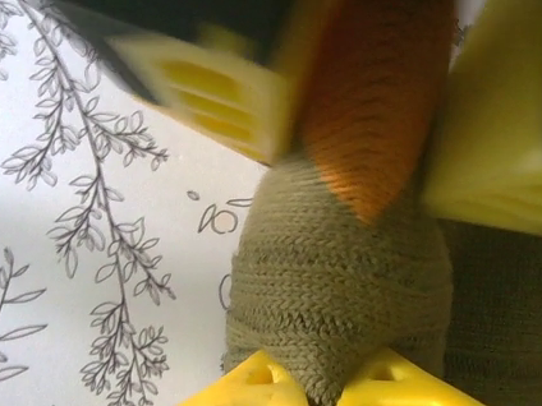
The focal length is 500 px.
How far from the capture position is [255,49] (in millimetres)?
42

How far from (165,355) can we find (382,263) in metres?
0.06

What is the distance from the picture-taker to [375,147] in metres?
0.08

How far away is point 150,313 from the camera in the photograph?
0.380ft

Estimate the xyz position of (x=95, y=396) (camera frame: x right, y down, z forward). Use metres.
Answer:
(-0.037, 0.041, 0.111)

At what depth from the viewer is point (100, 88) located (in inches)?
4.90

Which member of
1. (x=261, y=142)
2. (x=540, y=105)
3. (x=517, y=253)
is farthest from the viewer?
(x=517, y=253)

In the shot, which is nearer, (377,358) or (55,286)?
(377,358)

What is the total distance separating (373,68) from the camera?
0.07 m

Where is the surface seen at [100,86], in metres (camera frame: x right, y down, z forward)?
(-0.041, -0.029, 0.125)

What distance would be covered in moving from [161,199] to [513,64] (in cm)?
8.4

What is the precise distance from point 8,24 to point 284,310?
0.10 m

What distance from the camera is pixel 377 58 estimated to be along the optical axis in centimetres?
7.4

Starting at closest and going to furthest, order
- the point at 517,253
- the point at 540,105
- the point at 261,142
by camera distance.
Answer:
1. the point at 540,105
2. the point at 261,142
3. the point at 517,253

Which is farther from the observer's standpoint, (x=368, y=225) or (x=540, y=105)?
(x=368, y=225)

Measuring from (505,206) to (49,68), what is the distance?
0.11 metres

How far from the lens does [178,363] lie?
11.5 centimetres

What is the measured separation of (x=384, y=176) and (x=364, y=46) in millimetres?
21

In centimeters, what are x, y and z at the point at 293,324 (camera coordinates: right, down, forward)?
(0.4, 2.0, 8.1)

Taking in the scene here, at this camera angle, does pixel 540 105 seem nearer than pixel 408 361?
Yes

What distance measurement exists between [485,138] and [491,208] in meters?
0.01

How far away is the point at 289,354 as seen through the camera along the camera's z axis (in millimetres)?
81

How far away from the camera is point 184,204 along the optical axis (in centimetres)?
12.2
